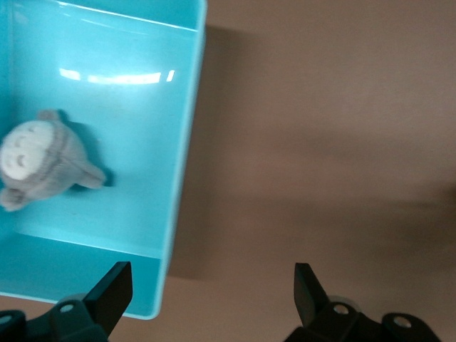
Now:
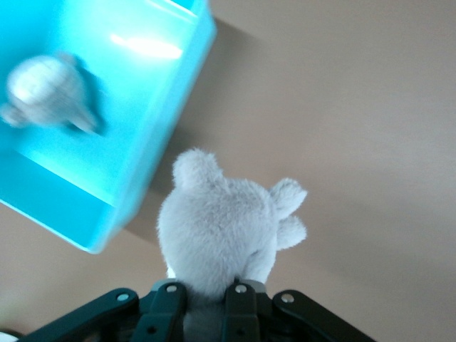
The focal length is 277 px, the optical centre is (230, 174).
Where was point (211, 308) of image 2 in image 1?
moved
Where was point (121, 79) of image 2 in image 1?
[116, 120]
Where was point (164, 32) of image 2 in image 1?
[150, 56]
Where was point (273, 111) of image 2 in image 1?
[292, 105]
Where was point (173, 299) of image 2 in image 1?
on the gripper
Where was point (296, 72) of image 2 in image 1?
[304, 57]
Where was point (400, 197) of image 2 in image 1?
[442, 152]
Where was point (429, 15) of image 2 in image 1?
out of view
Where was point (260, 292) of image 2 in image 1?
on the gripper
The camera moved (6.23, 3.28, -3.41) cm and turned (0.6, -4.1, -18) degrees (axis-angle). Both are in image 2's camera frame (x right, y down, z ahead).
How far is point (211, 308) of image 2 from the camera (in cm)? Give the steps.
In image 1: it moved, so can't triangulate
Estimated depth ≈ 11.9 cm
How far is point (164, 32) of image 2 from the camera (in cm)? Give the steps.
In image 1: (150, 56)
Lens distortion: small
Corrected for the turn = (150, 56) rotated by (-0.6, 4.1, 18) degrees = (210, 45)
Disparity in x = 210 - 164 = 46 px
Pixels from centre = 210 - 230 = -20 px
Depth = (focal length · move right - pixels from centre · move ahead) / disparity = (277 · 6.23 - (-20) · (-3.41)) / 46 = (1725.71 - 68.2) / 46 = 1657.51 / 46 = 36.0 cm
